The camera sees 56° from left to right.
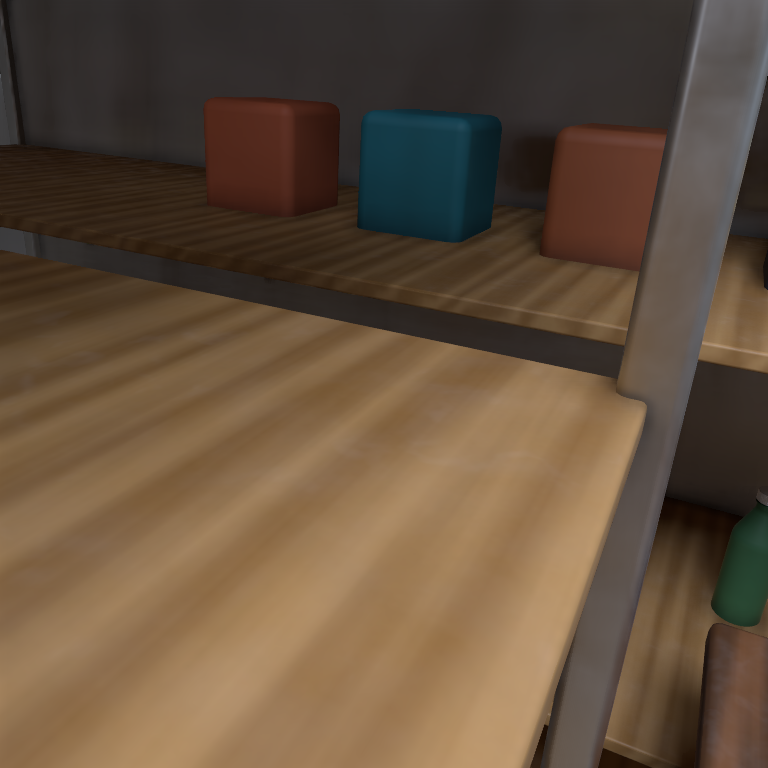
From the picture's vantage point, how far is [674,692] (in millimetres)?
1013

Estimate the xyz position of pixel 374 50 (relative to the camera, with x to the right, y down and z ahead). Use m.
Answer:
(-0.019, -0.676, 1.453)

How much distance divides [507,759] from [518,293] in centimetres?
71.5

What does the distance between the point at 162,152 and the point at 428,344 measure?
5.095 feet

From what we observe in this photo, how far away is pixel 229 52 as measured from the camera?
1.596 meters

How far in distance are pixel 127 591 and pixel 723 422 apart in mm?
1396

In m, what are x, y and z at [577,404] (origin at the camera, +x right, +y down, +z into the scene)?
(0.098, 0.010, 0.364)

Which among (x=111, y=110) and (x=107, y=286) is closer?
(x=107, y=286)

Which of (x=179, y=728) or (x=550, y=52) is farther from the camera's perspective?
(x=550, y=52)

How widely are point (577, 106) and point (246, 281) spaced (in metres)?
0.880

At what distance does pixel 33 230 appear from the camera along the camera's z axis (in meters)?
1.083

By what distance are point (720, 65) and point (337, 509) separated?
24.8cm

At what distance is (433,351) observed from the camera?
0.423m

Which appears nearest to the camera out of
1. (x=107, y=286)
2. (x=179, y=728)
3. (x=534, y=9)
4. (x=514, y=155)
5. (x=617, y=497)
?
(x=179, y=728)

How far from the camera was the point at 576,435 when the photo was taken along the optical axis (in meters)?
0.331

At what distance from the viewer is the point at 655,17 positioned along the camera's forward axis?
48.16 inches

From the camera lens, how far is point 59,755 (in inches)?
6.50

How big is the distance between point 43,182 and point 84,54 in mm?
574

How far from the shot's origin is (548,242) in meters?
1.023

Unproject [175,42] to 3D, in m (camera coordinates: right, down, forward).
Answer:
(-0.480, -0.785, 1.648)

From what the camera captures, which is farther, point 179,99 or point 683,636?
point 179,99

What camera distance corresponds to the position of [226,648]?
198 mm

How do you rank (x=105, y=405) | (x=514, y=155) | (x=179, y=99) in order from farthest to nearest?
(x=179, y=99) > (x=514, y=155) > (x=105, y=405)
